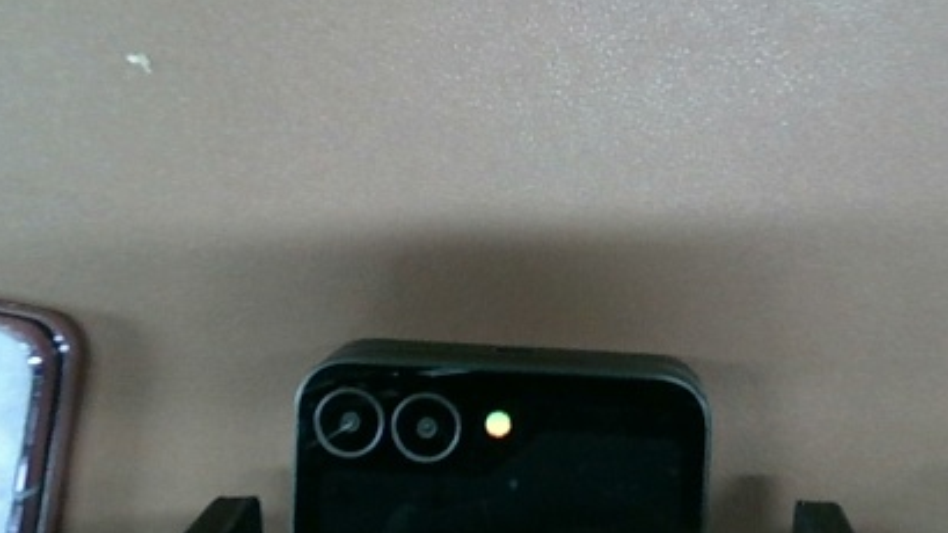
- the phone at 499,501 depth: 6 in
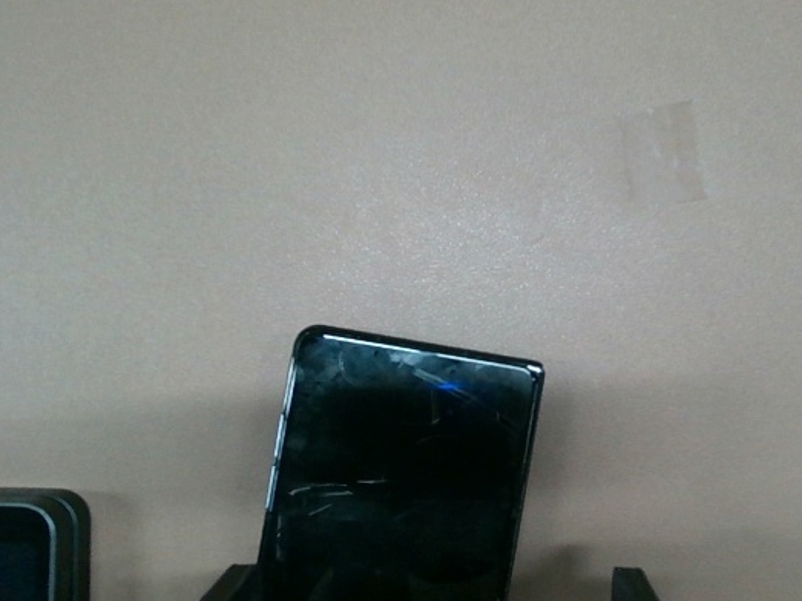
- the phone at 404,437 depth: 6 in
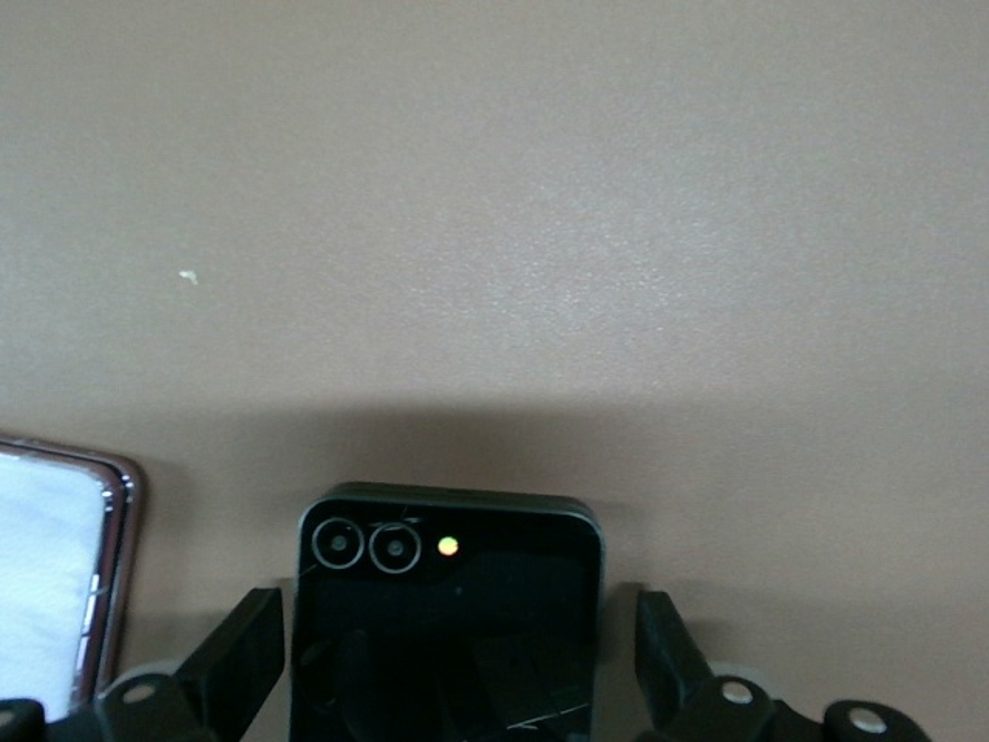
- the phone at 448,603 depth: 5 in
